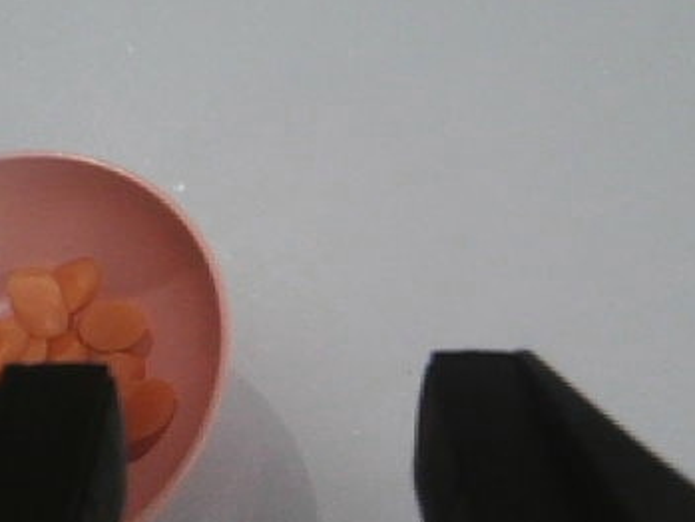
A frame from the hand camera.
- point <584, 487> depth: 9 cm.
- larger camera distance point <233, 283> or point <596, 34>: Point <596, 34>.
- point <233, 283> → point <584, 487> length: 27 cm.
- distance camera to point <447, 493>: 10 cm.
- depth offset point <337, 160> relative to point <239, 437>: 5 cm.
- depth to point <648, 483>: 8 cm.
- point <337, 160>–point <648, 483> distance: 29 cm.
